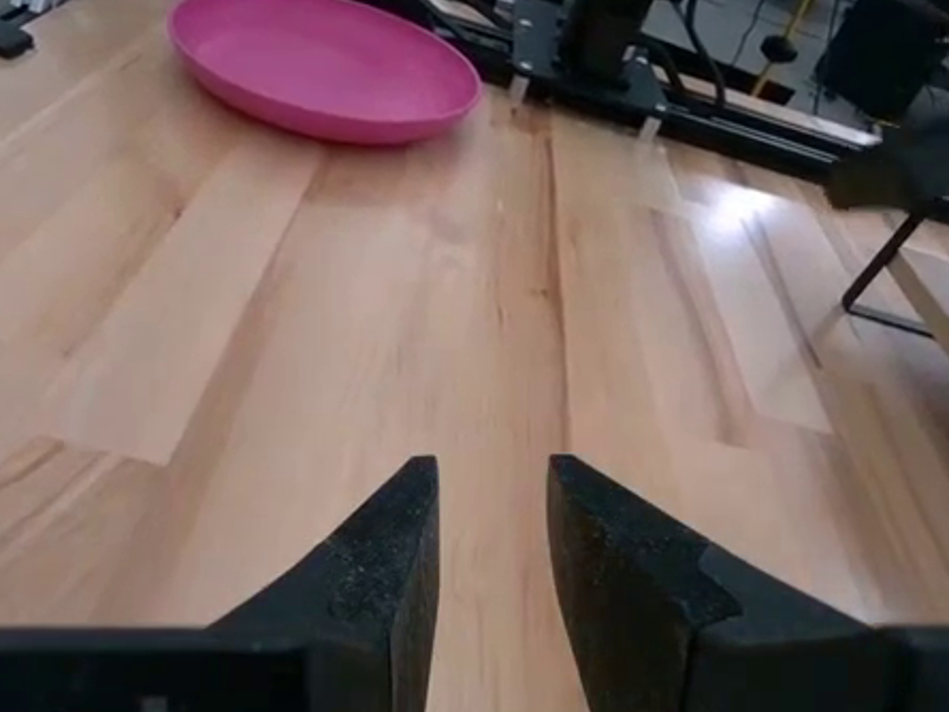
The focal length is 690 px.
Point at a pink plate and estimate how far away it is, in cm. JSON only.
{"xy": [323, 62], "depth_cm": 46.3}
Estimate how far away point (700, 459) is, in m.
0.29
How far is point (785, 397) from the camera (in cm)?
33.6
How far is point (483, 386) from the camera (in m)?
0.28
